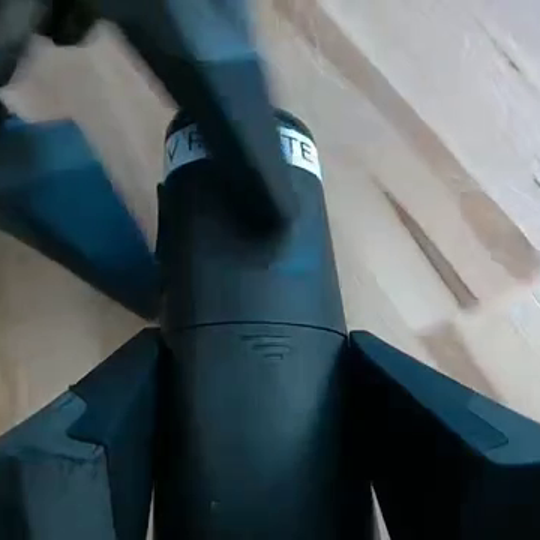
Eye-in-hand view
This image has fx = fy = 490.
**by how far is the black remote near <251, 285> above or below the gripper axis in the wrist cam image
In meters, please. Leave out the unit. Use signs: + is up.**
+0.020

**Please report the left/right offset of the black remote near <251, 285> from the gripper. In meters, please. Leave out the unit. Positive means right.**
-0.005

**Checking: how far is the black remote near <251, 285> from my camera right now, in meters? Leave out the unit.**
0.095

